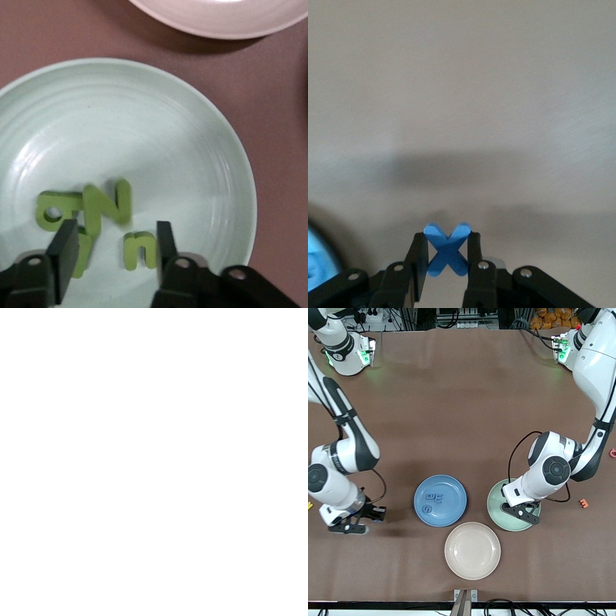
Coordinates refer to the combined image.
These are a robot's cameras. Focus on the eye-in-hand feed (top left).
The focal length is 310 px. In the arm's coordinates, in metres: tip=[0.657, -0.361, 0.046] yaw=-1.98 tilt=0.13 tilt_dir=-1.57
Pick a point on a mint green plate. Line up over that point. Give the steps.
Mint green plate: pixel (93, 119)
Where the gripper would land: (112, 220)
Error right in the image ≈ -0.011 m
Error up in the image ≈ 0.069 m
Image right, in the arm's axes = (cos(yaw), sin(yaw)) = (cos(-1.98), sin(-1.98)) = (-0.398, -0.917)
Image up, in the arm's axes = (-sin(yaw), cos(yaw)) = (0.917, -0.398)
Move = error right × image right + error up × image up = -0.011 × (-0.398, -0.917) + 0.069 × (0.917, -0.398) = (0.068, -0.017) m
New position = tip + move = (0.657, -0.361) + (0.068, -0.017) = (0.725, -0.378) m
Distance to move = √(0.068² + (-0.017)²) = 0.070 m
Lined up before moving (within 0.02 m)? 0.070 ≥ 0.02, so no
